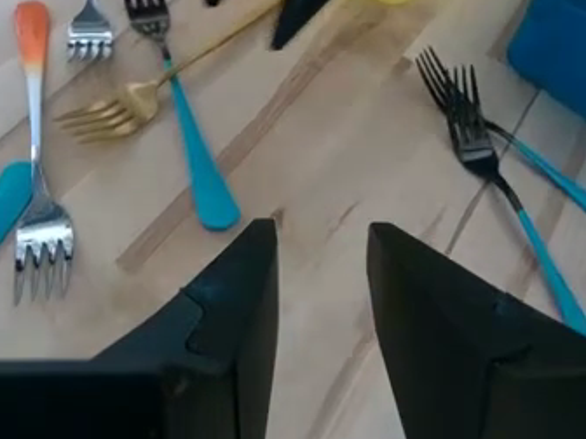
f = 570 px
- Taking image rows numbered from the bottom, is the row of the orange-and-white handle at (30, 16) minus the row of the teal handle at (11, 195) negative or positive?
= positive
- Treating the picture as a map oriented with north at the top, which is further south: the teal handle at (11, 195) or the orange-and-white handle at (30, 16)?
= the teal handle
- If this image is rotated 90 degrees clockwise, would the teal handle at (11, 195) end up above or below the gripper?
= above
